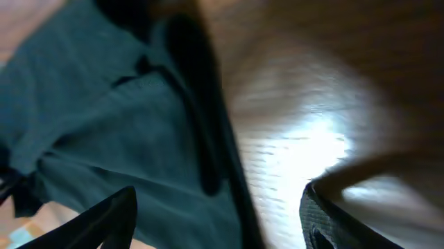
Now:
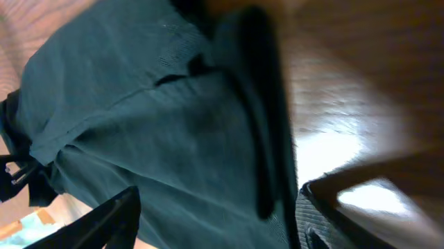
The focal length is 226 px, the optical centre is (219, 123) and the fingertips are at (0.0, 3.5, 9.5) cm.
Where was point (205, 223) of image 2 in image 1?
[173, 210]
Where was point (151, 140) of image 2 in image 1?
[117, 137]
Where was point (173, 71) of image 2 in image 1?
[124, 73]
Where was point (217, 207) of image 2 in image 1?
[180, 193]
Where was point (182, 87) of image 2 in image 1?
[133, 87]
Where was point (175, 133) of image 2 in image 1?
[135, 128]
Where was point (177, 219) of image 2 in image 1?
[150, 210]
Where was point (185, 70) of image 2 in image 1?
[133, 71]
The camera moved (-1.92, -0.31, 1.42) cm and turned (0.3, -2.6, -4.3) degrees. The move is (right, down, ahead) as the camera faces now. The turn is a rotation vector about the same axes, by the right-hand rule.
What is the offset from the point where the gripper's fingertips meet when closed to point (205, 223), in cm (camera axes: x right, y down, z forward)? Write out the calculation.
Match in image 1: (173, 210)
Lens distortion: small
With the camera's turn undone = (173, 210) rotated by (-0.3, 2.6, 4.3) degrees = (177, 207)
Shift in x = 177 − 205 = -28 px
Pixels from centre = 177 − 219 = -42 px
Depth = (focal length × move right − pixels from centre × move ahead) ÷ shift = (226 × (-1.92) − (-42) × 1.42) ÷ (-28) = (-433.92 − (-59.64)) ÷ (-28) = -374.28 ÷ (-28) = 13.4 cm
Right of the camera = (x − centre x) × depth ÷ focal length = (205 − 219) × 13.4 ÷ 226 = -0.8 cm
Down from the camera = (y − centre y) × depth ÷ focal length = (223 − 123) × 13.4 ÷ 226 = 5.9 cm
From the fingertips = (right, down, depth) − fingertips = (-0.8, 5.9, 13.4) − (0.0, 3.5, 9.5) = (-0.8, 2.4, 3.9) cm
Between the fingers? no
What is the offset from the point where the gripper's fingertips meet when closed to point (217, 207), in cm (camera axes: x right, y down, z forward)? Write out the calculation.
Match in image 1: (180, 193)
Lens distortion: small
With the camera's turn undone = (180, 193) rotated by (-0.3, 2.6, 4.3) degrees = (185, 191)
Shift in x = 185 − 217 = -32 px
Pixels from centre = 185 − 219 = -34 px
Depth = (focal length × move right − pixels from centre × move ahead) ÷ shift = (226 × (-1.92) − (-34) × 1.42) ÷ (-32) = (-433.92 − (-48.28)) ÷ (-32) = -385.64 ÷ (-32) = 12.1 cm
Right of the camera = (x − centre x) × depth ÷ focal length = (217 − 219) × 12.1 ÷ 226 = -0.1 cm
Down from the camera = (y − centre y) × depth ÷ focal length = (207 − 123) × 12.1 ÷ 226 = 4.5 cm
From the fingertips = (right, down, depth) − fingertips = (-0.1, 4.5, 12.1) − (0.0, 3.5, 9.5) = (-0.1, 1.0, 2.6) cm
Between the fingers? no
